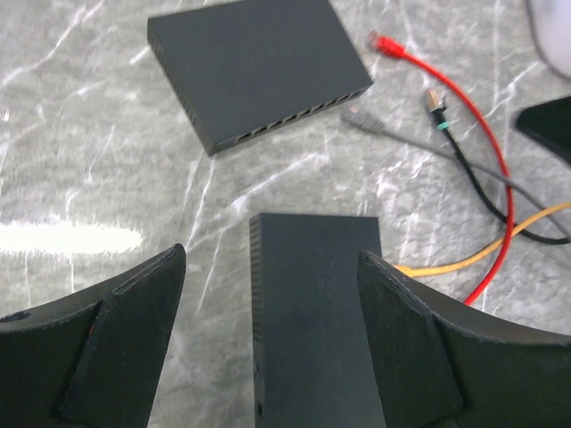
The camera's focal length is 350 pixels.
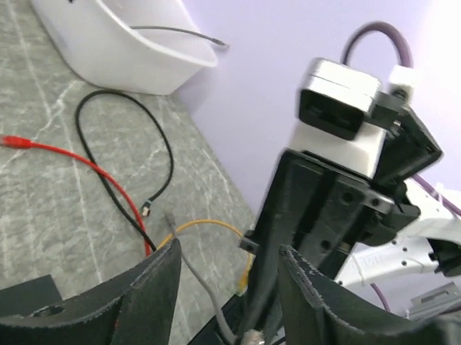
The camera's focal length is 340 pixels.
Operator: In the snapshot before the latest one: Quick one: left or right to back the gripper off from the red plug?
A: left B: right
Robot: A
